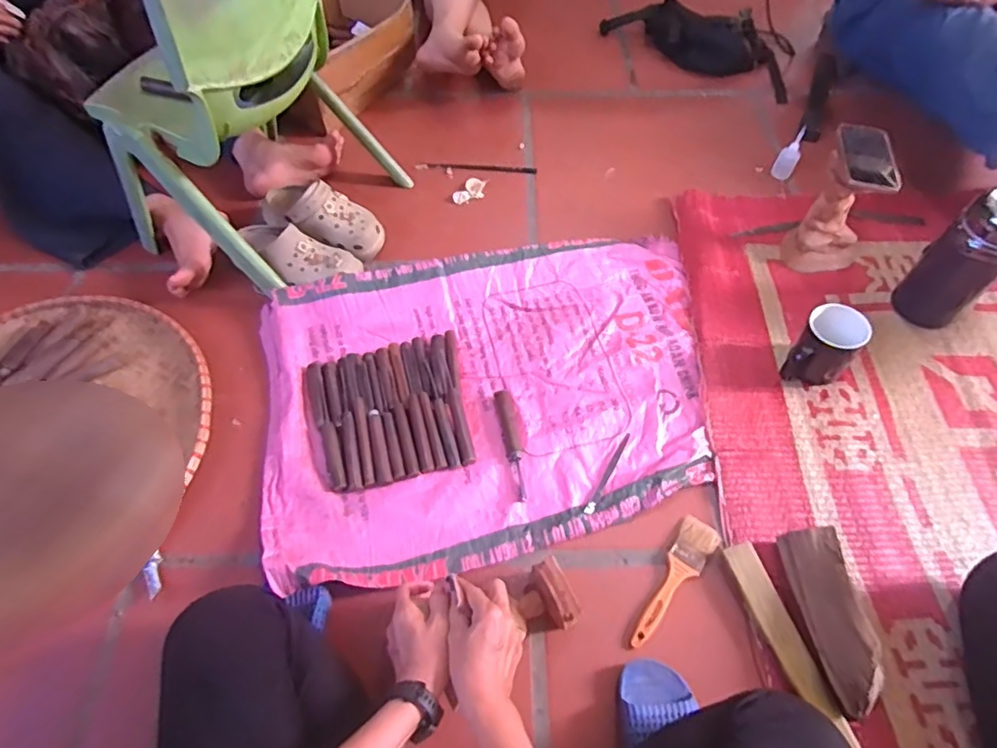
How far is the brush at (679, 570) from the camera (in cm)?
72.5
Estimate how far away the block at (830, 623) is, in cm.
66.0
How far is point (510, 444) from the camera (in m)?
0.815
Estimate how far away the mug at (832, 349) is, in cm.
84.4
